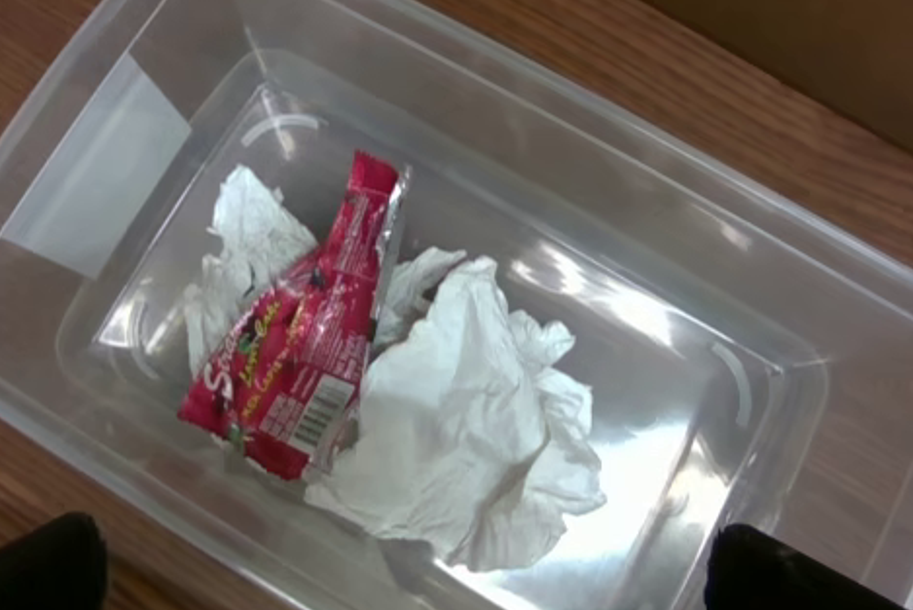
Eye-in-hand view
The crumpled white napkin @ (464, 421) sideways from the fingers: how far? [inches] Reply in plain English.
Answer: 0.9 in to the right to line up with the crumpled white napkin @ (464, 421).
How far do I shift left or right to line up with the red snack wrapper @ (294, 334)? [inches] Reply in plain English.
Answer: 1.9 in to the left, more or less.
how much further forward from the fingertips to the crumpled white napkin @ (464, 421)
[inches] Reply in plain English.
Answer: That'd be 5.9 in.
Teleop check — nudging the hand 3 in forward, would it still be short of the red snack wrapper @ (294, 334)?
Answer: yes
